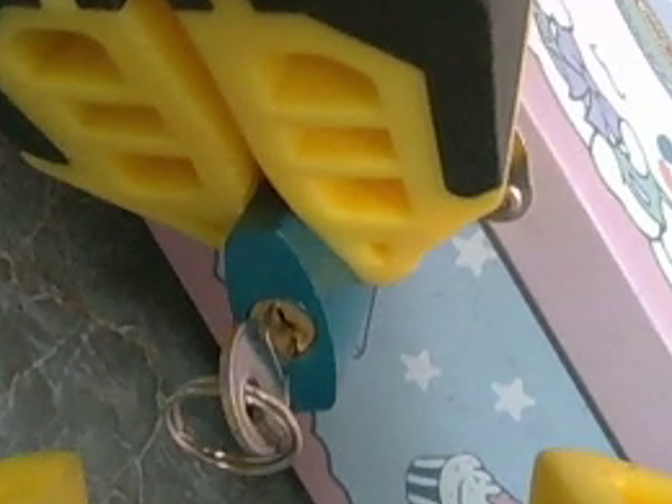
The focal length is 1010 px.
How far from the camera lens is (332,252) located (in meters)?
0.118

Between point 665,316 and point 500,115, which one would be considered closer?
point 500,115

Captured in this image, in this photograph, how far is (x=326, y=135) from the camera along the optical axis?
97 millimetres

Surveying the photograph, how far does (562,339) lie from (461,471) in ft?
0.112

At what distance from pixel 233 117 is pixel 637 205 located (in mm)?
82

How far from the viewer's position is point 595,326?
152mm

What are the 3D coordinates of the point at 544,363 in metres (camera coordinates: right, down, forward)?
(0.032, 0.017, 0.159)

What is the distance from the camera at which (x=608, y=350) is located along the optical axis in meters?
0.153

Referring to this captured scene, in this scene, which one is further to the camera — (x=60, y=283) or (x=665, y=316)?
(x=60, y=283)

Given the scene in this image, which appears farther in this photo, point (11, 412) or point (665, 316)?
point (11, 412)

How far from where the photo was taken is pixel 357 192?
4.25 inches

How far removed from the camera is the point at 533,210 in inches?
5.82

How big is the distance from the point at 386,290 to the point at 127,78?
0.080m

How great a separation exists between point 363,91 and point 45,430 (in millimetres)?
117

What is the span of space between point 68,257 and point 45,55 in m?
0.106

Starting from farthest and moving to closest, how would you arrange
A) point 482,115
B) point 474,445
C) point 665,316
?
point 474,445, point 665,316, point 482,115

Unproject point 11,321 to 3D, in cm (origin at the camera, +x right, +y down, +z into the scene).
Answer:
(-5.8, 1.2, 18.3)

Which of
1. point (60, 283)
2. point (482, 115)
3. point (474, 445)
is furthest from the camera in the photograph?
point (60, 283)

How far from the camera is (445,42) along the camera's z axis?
7.7cm

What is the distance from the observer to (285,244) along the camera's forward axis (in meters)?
0.112

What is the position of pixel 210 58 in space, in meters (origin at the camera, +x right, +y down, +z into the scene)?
(-0.011, -0.016, 0.084)

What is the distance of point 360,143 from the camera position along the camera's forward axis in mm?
98
